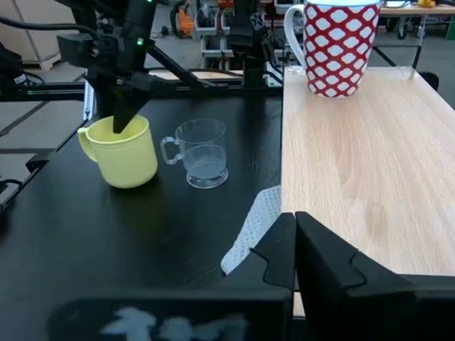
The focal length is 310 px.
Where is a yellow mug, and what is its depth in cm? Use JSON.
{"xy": [121, 152], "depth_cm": 42.9}
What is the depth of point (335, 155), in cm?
28.3
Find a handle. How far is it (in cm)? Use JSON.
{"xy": [287, 14], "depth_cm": 36.9}
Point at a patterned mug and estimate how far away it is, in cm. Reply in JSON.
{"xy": [340, 20], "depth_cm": 31.0}
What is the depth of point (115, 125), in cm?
45.7
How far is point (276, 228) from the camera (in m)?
0.088
